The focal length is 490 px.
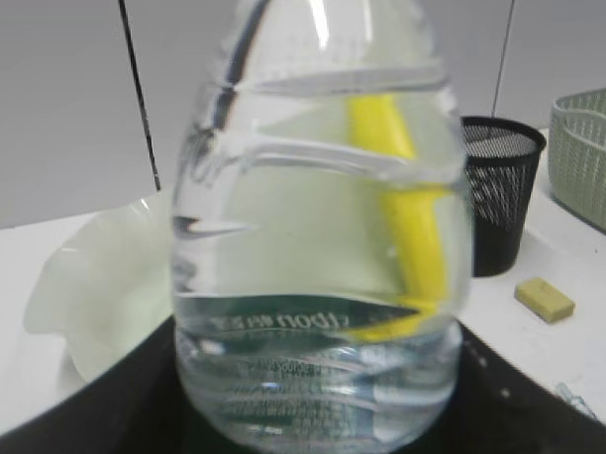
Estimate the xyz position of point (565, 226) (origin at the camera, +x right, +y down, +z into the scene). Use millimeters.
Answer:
(228, -1, 428)

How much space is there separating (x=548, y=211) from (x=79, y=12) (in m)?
0.44

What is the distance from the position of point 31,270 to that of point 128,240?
0.323ft

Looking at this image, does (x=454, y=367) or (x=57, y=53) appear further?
(x=57, y=53)

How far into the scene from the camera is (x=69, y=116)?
425 mm

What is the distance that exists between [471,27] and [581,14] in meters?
0.14

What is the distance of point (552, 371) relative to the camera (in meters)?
0.29

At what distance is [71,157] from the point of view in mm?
444

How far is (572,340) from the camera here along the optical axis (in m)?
0.31

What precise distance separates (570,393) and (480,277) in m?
0.11

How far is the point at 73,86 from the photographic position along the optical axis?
1.357ft

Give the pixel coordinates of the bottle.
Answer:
[320,220]

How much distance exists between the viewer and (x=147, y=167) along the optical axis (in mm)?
472

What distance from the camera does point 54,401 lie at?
289 millimetres

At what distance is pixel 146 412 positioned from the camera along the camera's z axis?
81 millimetres

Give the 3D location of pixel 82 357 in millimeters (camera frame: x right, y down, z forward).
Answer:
(-114, 68, 257)

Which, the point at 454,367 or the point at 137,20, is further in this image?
the point at 137,20
